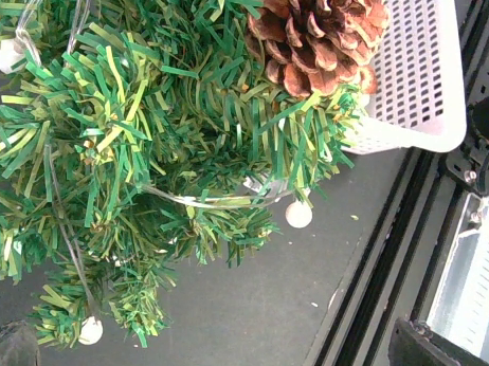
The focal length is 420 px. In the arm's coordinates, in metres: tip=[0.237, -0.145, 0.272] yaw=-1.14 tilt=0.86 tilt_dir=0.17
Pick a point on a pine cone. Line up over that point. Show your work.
Pine cone: at (320, 29)
Going straight down, the gripper lands at: (126, 358)
Offset right in the picture ≈ 0.023 m
Offset up in the picture ≈ 0.081 m
Picture right, in the arm's axes = (cos(yaw), sin(yaw)) = (cos(-1.14), sin(-1.14)) = (0.418, -0.909)
Picture up, in the arm's axes = (-sin(yaw), cos(yaw)) = (0.909, 0.418)
Move = offset right × picture right + offset up × picture up = 0.023 × (0.418, -0.909) + 0.081 × (0.909, 0.418) = (0.083, 0.013) m
New position = tip + move = (0.237, -0.145) + (0.083, 0.013) = (0.320, -0.132) m
Length of the move = √(0.083² + 0.013²) = 0.084 m
Lined up already (within 0.02 m)? 0.084 ≥ 0.02, so no
